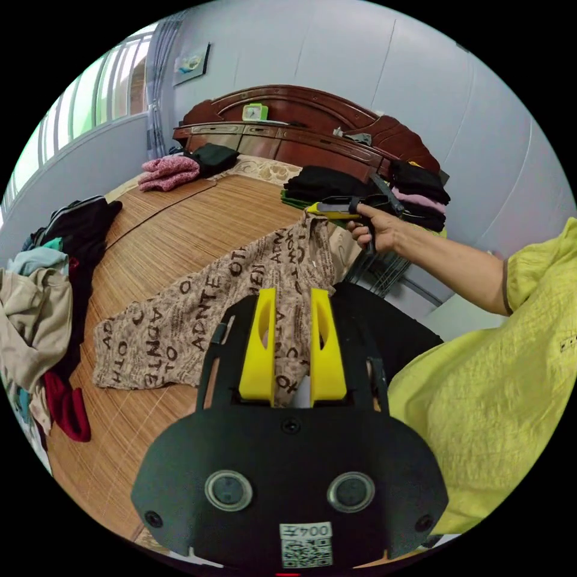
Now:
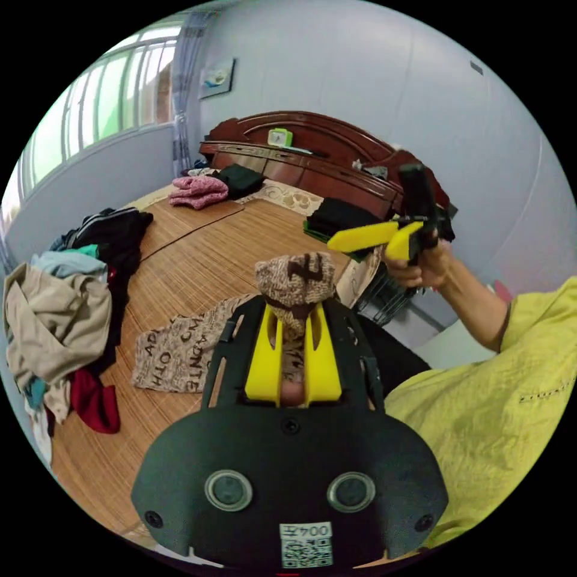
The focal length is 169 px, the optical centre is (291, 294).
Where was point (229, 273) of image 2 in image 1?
[194, 248]
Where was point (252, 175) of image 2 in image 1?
[225, 151]
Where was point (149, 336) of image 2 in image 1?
[105, 325]
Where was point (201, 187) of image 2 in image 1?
[169, 166]
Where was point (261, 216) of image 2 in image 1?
[234, 190]
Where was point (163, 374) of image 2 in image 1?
[122, 368]
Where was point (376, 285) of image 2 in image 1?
[366, 259]
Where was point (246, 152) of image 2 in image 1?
[219, 131]
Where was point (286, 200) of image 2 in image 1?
[262, 173]
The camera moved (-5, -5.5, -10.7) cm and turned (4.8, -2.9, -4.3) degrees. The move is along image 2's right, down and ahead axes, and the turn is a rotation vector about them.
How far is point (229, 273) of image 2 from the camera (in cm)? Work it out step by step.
Match in image 1: (194, 248)
Lens distortion: too large to triangulate
Estimated depth ~ 66.7 cm
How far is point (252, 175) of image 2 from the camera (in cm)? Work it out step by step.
Match in image 1: (225, 151)
Lens distortion: too large to triangulate
Estimated depth ~ 115.8 cm
